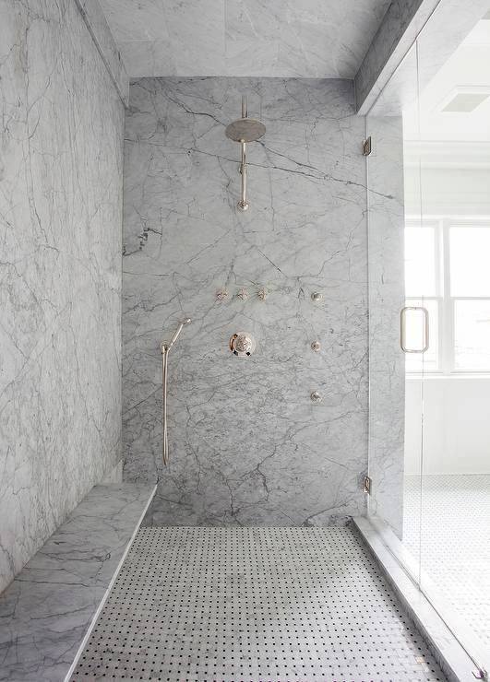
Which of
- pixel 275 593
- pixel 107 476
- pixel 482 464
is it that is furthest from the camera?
pixel 107 476

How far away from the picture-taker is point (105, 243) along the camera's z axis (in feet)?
7.67

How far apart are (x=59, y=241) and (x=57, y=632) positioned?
1.23 meters

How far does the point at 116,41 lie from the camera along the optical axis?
2.38 meters

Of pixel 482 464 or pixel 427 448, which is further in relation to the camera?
pixel 427 448

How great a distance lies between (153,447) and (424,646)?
1.64 metres

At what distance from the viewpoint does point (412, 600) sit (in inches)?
73.4

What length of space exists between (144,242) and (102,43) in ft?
3.17

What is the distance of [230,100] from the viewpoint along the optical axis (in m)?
2.72

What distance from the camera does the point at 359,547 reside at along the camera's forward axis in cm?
243

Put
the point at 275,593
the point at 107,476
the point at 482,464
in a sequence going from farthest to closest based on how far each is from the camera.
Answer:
the point at 107,476 → the point at 275,593 → the point at 482,464

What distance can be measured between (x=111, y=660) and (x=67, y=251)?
4.74ft

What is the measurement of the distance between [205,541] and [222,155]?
83.9 inches

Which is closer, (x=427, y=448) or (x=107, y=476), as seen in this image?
(x=427, y=448)

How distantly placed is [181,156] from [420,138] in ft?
4.29

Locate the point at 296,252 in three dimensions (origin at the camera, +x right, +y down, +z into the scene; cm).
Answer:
(30, -51, 271)

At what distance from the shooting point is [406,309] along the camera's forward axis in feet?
7.43

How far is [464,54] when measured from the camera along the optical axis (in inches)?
74.7

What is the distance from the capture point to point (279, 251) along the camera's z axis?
2.71m

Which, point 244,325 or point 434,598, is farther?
point 244,325

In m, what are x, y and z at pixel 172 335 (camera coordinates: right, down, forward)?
(-0.42, -0.03, 2.72)

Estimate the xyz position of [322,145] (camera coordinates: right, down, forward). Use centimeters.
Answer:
(45, -113, 272)

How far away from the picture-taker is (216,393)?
2721 mm
